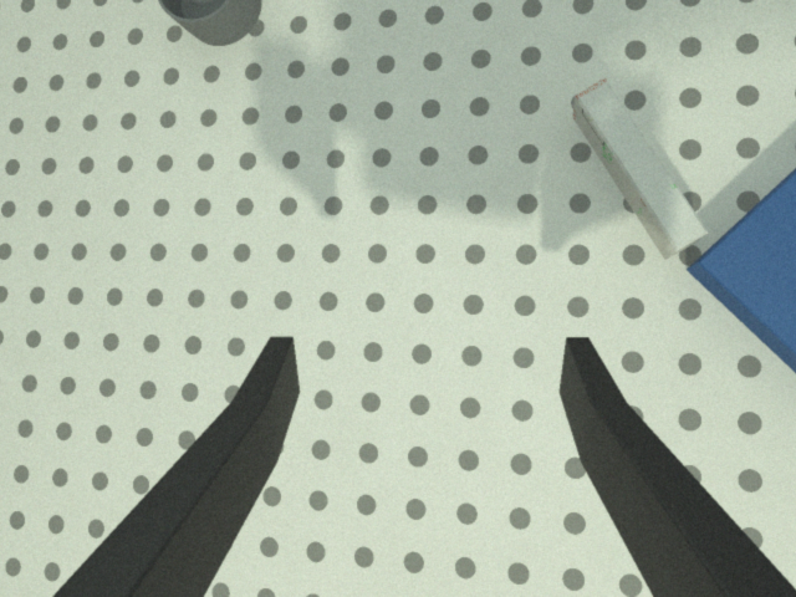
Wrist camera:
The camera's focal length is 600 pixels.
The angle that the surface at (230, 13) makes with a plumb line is 0°.
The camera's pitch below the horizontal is 75°.
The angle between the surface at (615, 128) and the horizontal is 0°.
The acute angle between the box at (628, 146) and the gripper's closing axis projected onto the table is 60°.
